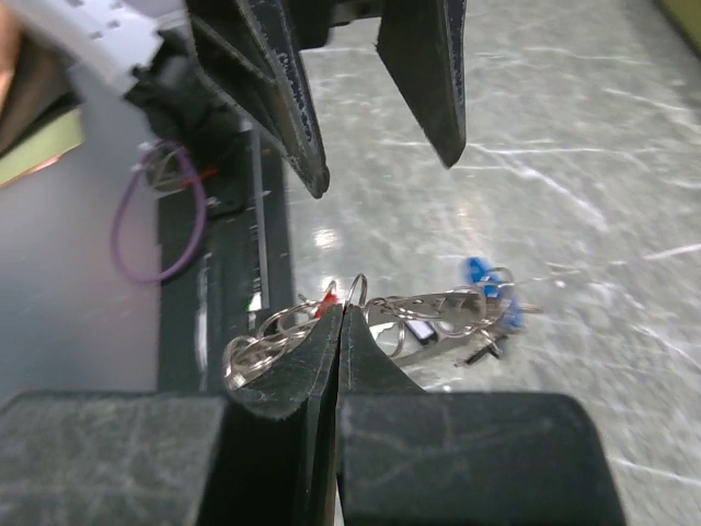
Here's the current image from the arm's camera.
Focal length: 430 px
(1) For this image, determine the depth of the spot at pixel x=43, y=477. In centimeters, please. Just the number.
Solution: 3.0
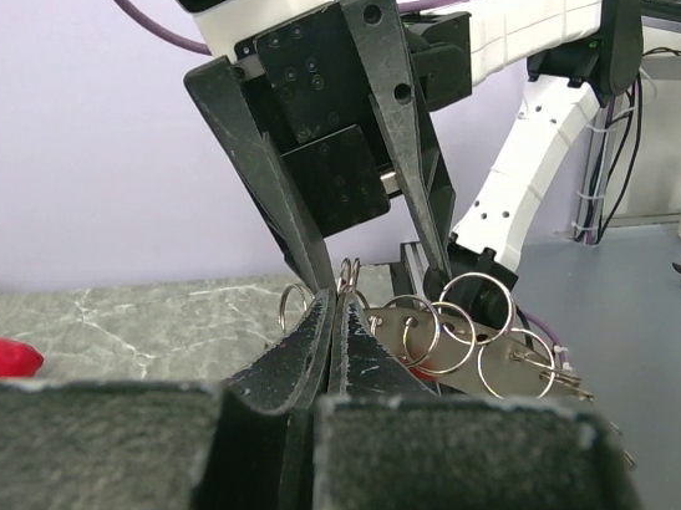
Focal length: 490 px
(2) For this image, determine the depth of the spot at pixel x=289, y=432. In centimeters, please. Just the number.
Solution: 5.2
